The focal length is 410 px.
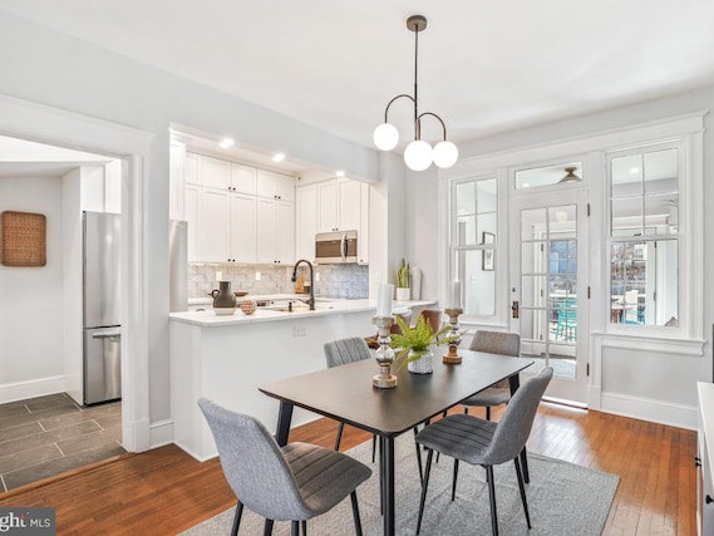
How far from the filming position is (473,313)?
4475 mm

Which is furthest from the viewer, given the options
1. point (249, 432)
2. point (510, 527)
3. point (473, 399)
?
point (473, 399)

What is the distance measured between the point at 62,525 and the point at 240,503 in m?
1.22

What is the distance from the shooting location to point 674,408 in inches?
129

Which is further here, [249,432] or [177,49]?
[177,49]

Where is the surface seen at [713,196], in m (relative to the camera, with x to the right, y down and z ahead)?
(2.78, -0.56, 3.10)

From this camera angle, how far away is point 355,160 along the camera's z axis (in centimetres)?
453

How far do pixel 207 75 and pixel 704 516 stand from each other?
3642 mm

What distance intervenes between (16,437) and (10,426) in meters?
0.32

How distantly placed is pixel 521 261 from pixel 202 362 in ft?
10.1

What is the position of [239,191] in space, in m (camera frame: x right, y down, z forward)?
(-1.52, -0.99, 5.34)

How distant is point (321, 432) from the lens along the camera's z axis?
324 centimetres

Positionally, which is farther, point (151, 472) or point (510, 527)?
point (151, 472)

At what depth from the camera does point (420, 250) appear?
4868 mm

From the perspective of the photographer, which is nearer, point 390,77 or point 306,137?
point 390,77

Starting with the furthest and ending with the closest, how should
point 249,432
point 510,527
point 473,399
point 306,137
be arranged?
point 306,137, point 473,399, point 510,527, point 249,432

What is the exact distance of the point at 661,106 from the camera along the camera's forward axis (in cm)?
330

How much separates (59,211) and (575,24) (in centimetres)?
484

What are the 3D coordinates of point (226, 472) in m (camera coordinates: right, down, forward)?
(-0.45, 0.70, 1.42)

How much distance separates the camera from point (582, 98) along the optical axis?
332cm

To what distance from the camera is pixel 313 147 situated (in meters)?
4.04

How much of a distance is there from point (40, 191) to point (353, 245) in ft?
10.9

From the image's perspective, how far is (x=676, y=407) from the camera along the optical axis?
3270 millimetres
